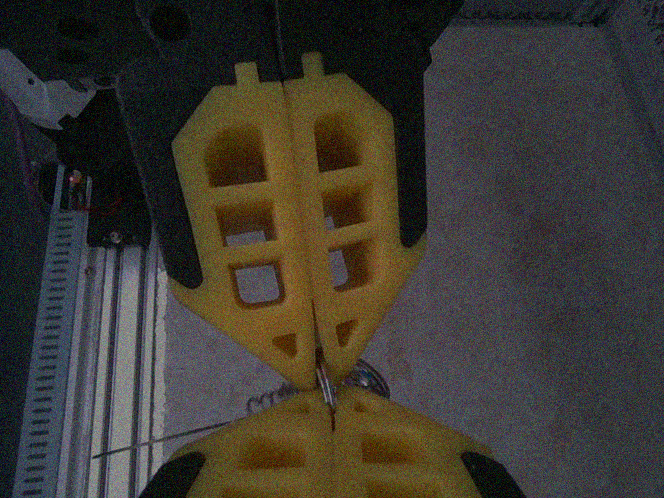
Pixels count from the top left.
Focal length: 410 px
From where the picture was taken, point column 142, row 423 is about 43.2 cm away.
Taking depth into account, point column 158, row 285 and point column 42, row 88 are 22.9 cm apart.
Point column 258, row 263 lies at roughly 7.9 cm from the camera.
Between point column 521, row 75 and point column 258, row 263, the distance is 69.8 cm.
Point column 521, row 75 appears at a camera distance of 63.6 cm.
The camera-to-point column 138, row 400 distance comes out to 43.9 cm.
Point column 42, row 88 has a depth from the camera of 34.1 cm.
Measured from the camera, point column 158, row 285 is 47.9 cm away.
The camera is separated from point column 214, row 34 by 6.6 cm.
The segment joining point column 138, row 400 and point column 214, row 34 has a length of 46.2 cm.
